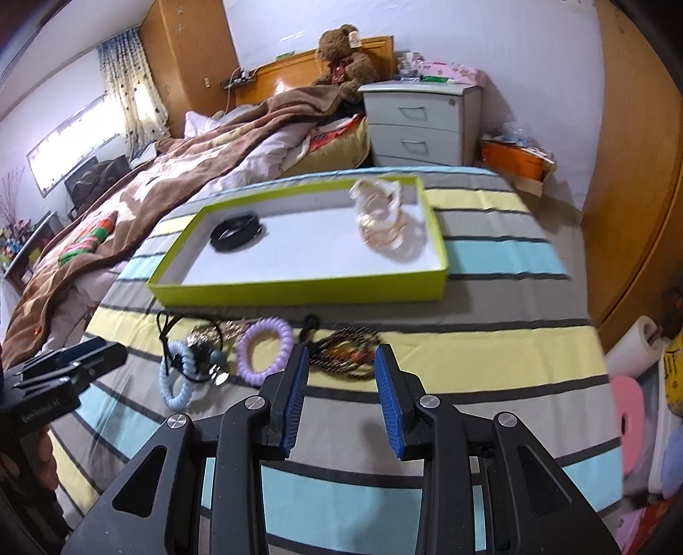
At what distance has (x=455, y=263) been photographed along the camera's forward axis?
20.9cm

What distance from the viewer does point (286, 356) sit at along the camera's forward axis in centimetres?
16.1

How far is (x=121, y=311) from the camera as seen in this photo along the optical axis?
24.8 centimetres

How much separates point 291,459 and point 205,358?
0.10 meters

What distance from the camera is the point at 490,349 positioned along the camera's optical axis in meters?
0.15

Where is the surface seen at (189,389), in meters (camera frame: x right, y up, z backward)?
(-0.107, -0.074, -0.156)

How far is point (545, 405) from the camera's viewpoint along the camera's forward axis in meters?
0.12

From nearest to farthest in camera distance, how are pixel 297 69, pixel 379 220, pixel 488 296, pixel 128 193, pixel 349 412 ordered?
pixel 349 412 → pixel 488 296 → pixel 379 220 → pixel 128 193 → pixel 297 69

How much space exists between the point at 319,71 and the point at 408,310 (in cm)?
164.5

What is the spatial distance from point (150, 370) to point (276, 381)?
0.592 ft

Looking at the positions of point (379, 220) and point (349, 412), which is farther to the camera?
point (379, 220)

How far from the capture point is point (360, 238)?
24.8cm

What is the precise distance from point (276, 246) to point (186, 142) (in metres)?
1.54

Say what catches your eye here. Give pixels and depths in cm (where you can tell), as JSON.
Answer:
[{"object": "black wristband", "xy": [236, 232]}, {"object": "purple coil hair tie", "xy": [265, 346]}, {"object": "lime-edged white tray", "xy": [299, 291], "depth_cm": 19.0}, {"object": "dark beaded bracelet", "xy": [348, 352]}, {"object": "wooden wardrobe", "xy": [632, 171]}, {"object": "pale blue coil tie", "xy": [175, 384]}]

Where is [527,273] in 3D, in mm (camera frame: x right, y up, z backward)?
(164, 12, -186)

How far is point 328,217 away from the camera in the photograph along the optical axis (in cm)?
28.3

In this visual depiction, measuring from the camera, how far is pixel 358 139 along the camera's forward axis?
3.015 feet

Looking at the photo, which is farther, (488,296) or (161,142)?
(161,142)
